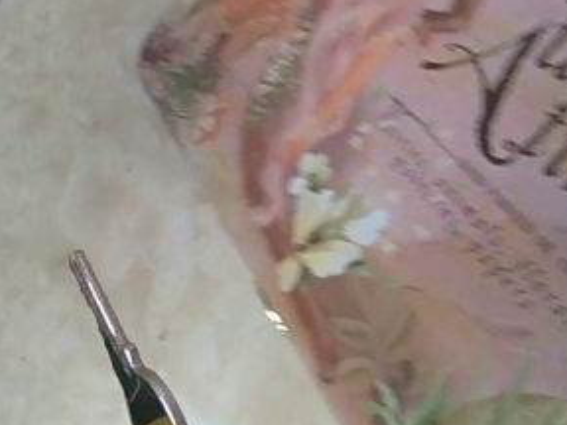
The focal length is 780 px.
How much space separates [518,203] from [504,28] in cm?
4.2

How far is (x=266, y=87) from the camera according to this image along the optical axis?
0.23m

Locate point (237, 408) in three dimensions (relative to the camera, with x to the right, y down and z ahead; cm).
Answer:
(-1.9, 7.8, 31.2)

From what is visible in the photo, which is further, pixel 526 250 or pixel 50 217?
pixel 50 217

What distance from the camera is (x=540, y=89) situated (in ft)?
0.56

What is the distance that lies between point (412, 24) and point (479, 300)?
0.239ft

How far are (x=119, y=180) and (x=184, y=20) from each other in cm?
17.2

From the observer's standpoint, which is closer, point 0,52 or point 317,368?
point 317,368

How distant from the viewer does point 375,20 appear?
0.679 ft

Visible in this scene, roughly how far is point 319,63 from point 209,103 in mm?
42

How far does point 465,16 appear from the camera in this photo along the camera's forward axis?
0.19 meters

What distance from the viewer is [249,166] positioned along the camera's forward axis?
222mm

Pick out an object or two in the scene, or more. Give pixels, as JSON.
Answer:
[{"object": "key", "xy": [119, 339]}]

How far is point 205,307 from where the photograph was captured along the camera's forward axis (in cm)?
34.2

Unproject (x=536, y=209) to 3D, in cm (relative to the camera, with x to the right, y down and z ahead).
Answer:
(4.9, -0.1, 16.2)

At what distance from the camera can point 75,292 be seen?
1.358ft

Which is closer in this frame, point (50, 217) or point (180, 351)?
point (180, 351)

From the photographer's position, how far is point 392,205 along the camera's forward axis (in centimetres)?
18.5
